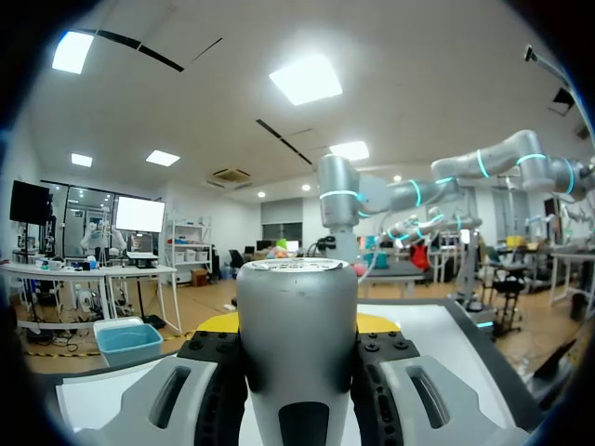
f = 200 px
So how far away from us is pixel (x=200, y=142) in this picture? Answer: Approx. 265.4 centimeters
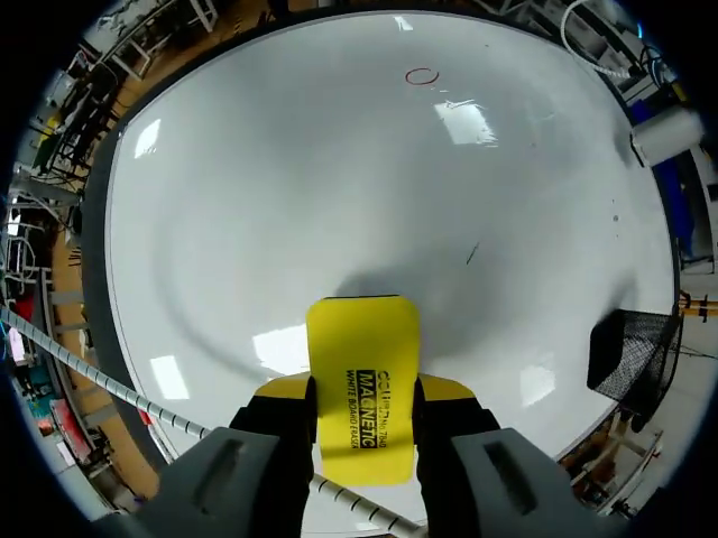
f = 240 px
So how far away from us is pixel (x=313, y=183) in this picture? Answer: Approx. 14.5 centimeters
